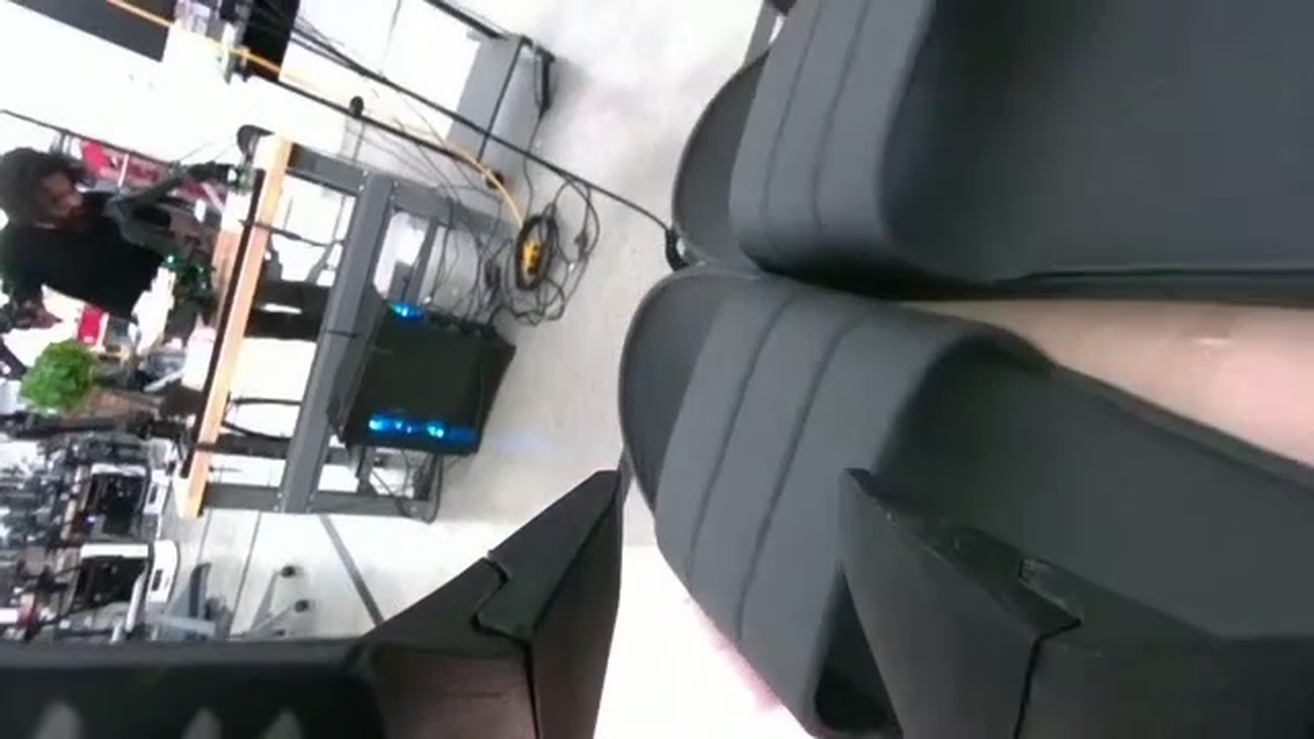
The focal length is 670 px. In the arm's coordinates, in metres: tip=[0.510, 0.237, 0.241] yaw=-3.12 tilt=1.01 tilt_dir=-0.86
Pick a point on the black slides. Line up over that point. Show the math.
Black slides: at (760, 434)
Spot straight below the gripper: (889, 525)
Offset right in the image ~ -0.017 m
Offset up in the image ~ 0.020 m
Image right, in the arm's axes = (cos(yaw), sin(yaw)) = (cos(-3.12), sin(-3.12)) = (-1.000, -0.022)
Image up, in the arm's axes = (-sin(yaw), cos(yaw)) = (0.022, -1.000)
Move = offset right * image right + offset up * image up = -0.017 * (-1.000, -0.022) + 0.020 * (0.022, -1.000) = (0.017, -0.020) m
Target = tip + move = (0.510, 0.237) + (0.017, -0.020) = (0.527, 0.217) m
Distance to move = sqrt(0.017**2 + (-0.020)**2) = 0.026 m
Already lined up (within 0.02 m)? 0.026 >= 0.02, so no
